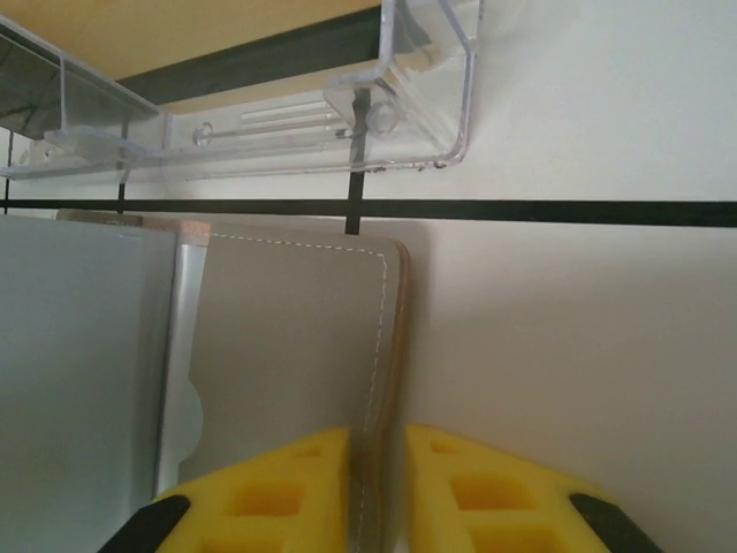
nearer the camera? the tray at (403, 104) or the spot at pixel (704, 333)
the spot at pixel (704, 333)
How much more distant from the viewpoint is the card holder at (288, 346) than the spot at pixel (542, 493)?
3.8 cm
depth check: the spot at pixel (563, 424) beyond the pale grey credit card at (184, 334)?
no
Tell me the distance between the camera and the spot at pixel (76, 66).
11.5 cm
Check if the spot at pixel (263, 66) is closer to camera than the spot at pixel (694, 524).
no
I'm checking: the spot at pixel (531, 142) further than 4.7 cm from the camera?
yes
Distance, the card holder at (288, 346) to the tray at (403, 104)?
5.8 cm
